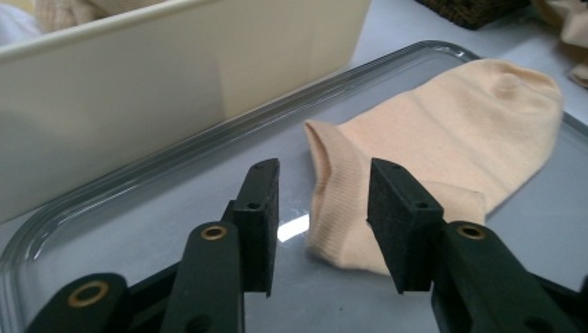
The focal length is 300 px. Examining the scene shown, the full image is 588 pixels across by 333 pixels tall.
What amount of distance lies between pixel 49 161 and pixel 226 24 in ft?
0.305

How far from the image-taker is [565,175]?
169 millimetres

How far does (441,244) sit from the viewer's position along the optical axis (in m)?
0.070

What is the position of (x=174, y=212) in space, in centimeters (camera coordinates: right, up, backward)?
(-5.8, -2.2, -14.4)

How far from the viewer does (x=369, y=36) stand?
235 millimetres

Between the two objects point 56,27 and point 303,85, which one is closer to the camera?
point 56,27

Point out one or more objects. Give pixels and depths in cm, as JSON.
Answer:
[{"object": "peach sock", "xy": [444, 131], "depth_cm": 17.0}]

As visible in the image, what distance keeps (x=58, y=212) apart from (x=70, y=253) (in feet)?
0.069

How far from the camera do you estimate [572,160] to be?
176mm

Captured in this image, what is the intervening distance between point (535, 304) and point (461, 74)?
17.9cm

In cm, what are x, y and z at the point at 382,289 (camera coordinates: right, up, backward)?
(3.8, -5.3, -13.0)

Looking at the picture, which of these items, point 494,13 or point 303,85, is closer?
point 303,85

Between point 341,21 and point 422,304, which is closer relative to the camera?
point 422,304

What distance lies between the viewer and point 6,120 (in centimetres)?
10.2

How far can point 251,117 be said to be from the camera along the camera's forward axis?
0.579 feet

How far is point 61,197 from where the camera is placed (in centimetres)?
14.1

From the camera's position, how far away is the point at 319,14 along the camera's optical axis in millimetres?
155

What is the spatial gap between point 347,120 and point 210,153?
83 mm
